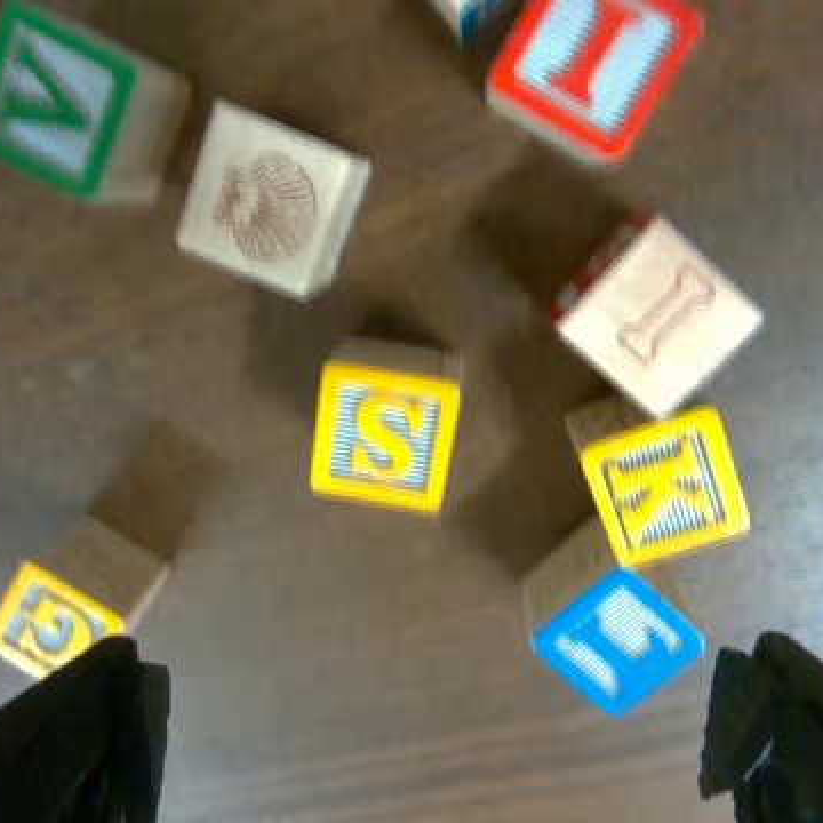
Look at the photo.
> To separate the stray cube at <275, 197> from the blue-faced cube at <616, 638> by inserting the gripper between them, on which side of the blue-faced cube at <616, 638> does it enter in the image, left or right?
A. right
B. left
B. left
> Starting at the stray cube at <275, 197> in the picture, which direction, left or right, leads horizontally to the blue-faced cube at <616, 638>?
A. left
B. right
B. right
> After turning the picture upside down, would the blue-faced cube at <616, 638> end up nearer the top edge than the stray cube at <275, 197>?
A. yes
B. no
A. yes
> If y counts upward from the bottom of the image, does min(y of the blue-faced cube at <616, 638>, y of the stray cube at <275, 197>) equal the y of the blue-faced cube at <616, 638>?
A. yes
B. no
A. yes
